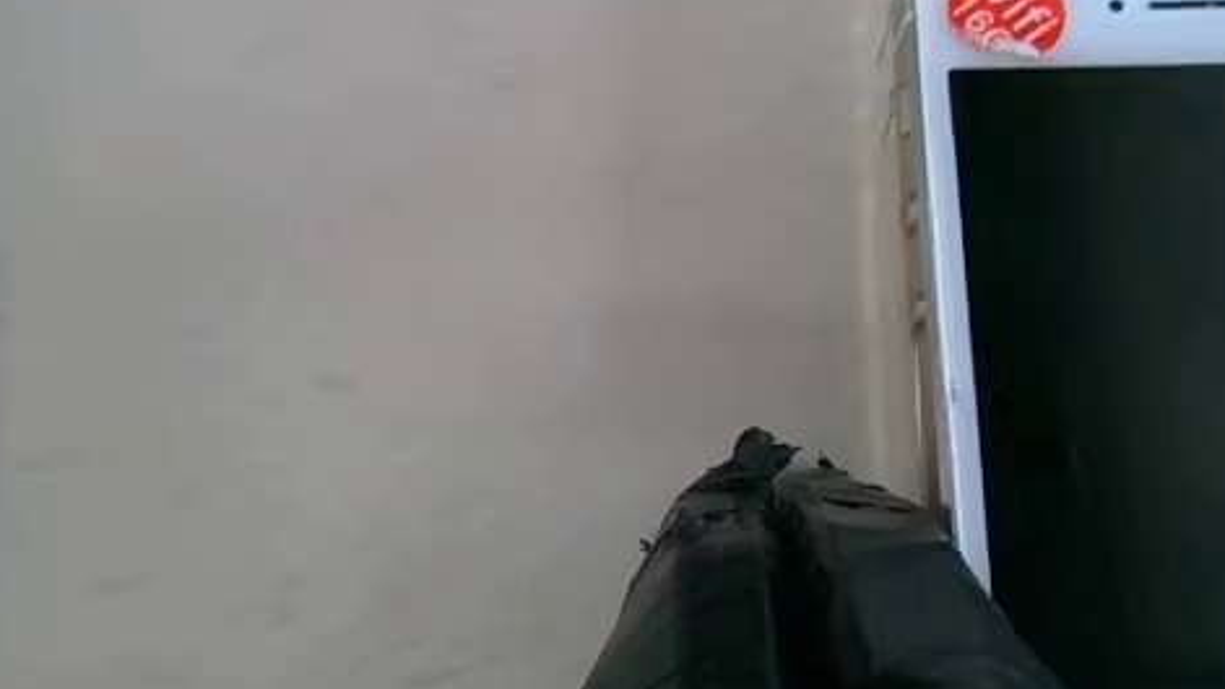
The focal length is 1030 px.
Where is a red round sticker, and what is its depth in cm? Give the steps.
Pixel: (1010, 11)
Edge pixels: (947, 0), (1066, 13)
Apparent size = √((1066 − 947)² + (13 − 0)²) = 120 px
Real size ≈ 1.2 cm
Depth = focal length × real size ÷ apparent size = 1030 × 1.2 ÷ 120 = 10.3 cm
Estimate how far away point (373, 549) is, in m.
0.11
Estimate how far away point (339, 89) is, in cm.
11.5
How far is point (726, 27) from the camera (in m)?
0.12
